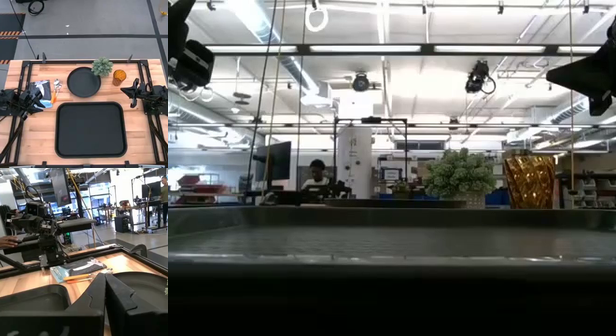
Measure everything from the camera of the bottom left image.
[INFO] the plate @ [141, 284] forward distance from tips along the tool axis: 0.31 m
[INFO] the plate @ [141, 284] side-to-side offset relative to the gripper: right by 0.15 m
